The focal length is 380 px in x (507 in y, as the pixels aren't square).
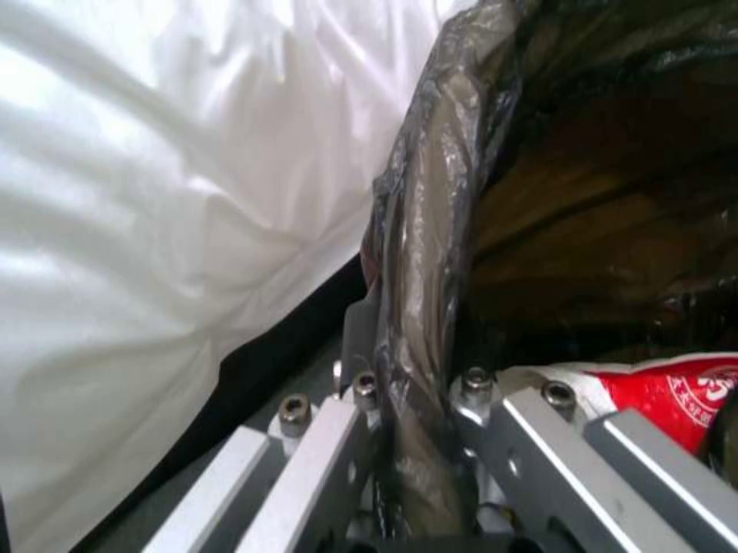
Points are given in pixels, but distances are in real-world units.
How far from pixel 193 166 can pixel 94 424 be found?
14.5 cm

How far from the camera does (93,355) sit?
9.19 inches

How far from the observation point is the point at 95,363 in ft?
0.774

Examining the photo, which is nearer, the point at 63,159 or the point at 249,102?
the point at 63,159

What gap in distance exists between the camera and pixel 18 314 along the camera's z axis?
20.4cm

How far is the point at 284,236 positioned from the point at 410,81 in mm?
146

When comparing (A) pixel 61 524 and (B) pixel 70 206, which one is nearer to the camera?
(B) pixel 70 206

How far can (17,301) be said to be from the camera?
204 millimetres

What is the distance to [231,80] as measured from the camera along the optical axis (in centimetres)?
24.5

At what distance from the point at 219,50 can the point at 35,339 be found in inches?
6.57

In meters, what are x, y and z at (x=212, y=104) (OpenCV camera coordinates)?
(-0.098, -0.086, 0.241)

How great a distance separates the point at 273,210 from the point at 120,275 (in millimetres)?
103

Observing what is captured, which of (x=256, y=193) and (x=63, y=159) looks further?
(x=256, y=193)

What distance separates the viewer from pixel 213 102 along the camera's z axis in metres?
0.241

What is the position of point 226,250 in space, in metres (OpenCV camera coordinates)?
(-0.099, -0.017, 0.269)

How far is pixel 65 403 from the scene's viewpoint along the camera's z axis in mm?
231

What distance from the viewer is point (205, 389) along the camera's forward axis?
1.046 feet

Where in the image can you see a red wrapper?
(676, 392)
